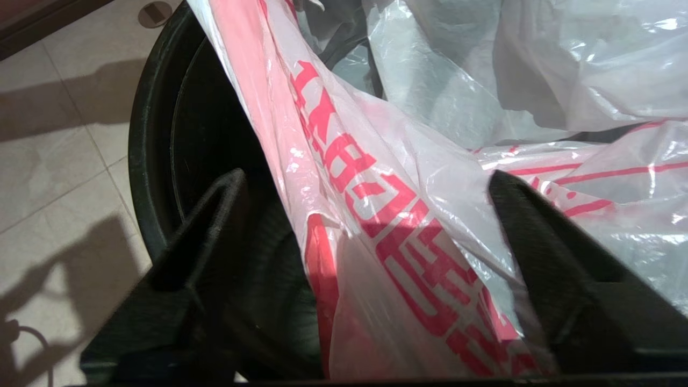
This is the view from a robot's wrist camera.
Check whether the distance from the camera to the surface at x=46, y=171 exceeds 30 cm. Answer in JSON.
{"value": true}
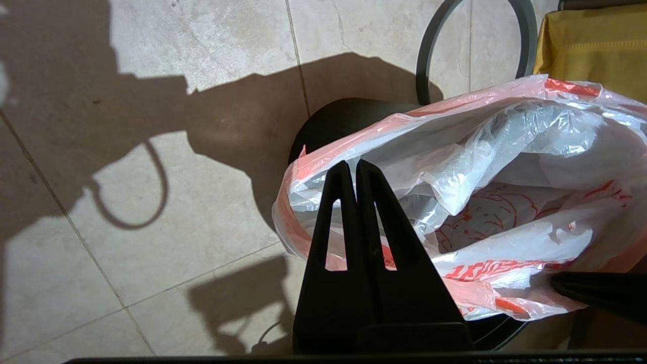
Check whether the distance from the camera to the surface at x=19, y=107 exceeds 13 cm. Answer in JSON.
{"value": true}
